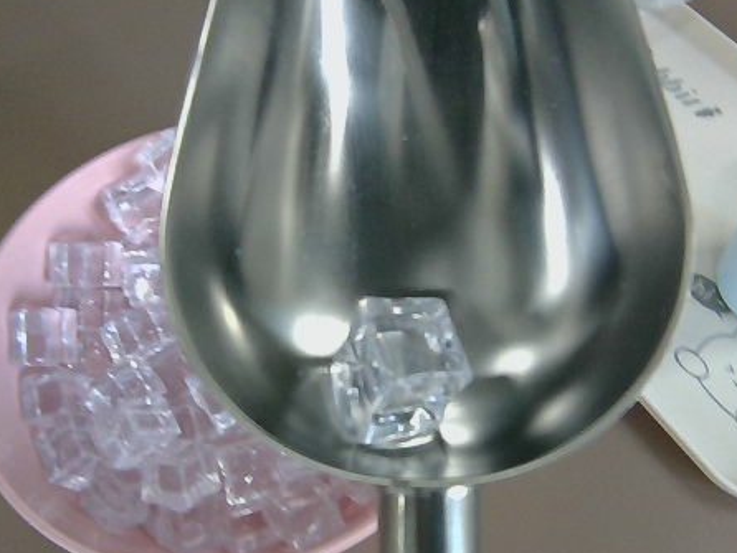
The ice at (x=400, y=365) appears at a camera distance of 0.144 m.
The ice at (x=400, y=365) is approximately 0.027 m in width.
